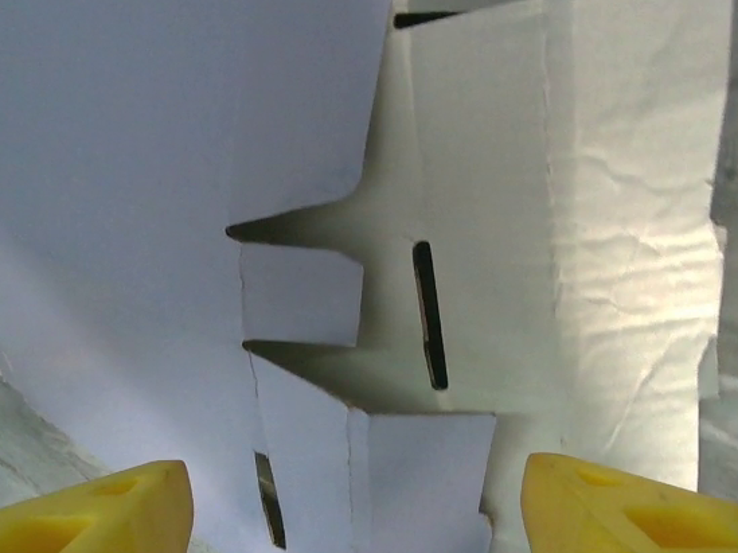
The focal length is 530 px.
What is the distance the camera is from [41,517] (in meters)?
0.07

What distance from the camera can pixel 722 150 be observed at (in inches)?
4.05

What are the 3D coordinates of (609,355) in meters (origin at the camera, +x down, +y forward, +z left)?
(0.019, 0.124, -0.056)

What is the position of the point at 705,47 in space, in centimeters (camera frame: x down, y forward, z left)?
(-4.3, 10.0, -6.3)

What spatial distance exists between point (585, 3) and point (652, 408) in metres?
0.09

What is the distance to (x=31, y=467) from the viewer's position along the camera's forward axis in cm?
38.2

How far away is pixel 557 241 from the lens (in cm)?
12.2

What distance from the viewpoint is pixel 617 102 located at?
0.360 feet

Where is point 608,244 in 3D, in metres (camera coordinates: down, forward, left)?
(-0.007, 0.118, -0.053)

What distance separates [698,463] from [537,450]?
0.118ft

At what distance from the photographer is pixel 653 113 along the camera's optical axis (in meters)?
0.11

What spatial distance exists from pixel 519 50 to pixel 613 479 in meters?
0.09

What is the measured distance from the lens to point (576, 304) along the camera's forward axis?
124mm

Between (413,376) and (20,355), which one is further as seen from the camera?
(20,355)

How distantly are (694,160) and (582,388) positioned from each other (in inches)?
2.22

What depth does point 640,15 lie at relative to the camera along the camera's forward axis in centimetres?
10.4

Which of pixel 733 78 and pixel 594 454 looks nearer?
pixel 733 78

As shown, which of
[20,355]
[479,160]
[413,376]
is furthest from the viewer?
[20,355]

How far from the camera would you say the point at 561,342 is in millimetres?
128

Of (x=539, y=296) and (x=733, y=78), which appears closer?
(x=733, y=78)

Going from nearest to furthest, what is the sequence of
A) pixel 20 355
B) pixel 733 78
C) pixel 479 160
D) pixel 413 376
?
pixel 733 78
pixel 479 160
pixel 413 376
pixel 20 355

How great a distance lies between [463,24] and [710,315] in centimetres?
8.1
